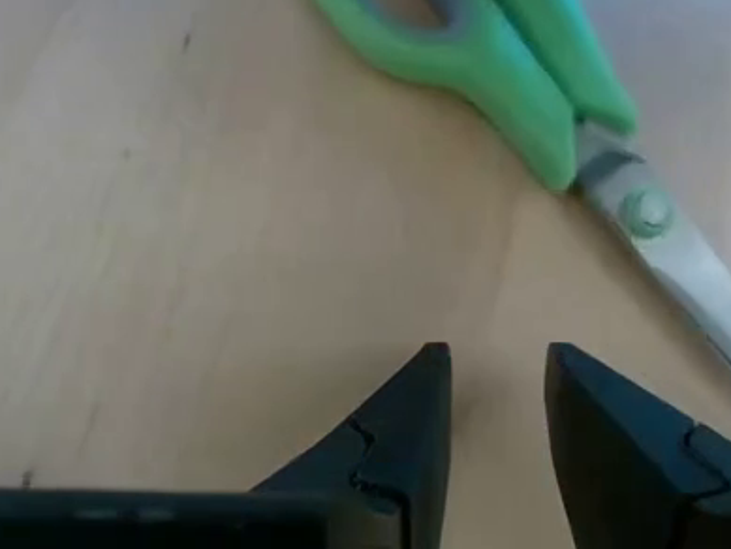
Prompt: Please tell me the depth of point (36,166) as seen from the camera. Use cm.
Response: 11.2

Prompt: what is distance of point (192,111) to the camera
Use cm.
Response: 11.9

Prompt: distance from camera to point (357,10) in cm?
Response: 12.3

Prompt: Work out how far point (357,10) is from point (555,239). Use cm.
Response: 6.3

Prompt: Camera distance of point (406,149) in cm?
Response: 12.6

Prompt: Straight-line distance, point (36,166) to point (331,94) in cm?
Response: 5.5

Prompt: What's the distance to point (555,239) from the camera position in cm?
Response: 12.7

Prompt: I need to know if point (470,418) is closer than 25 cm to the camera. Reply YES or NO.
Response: YES.

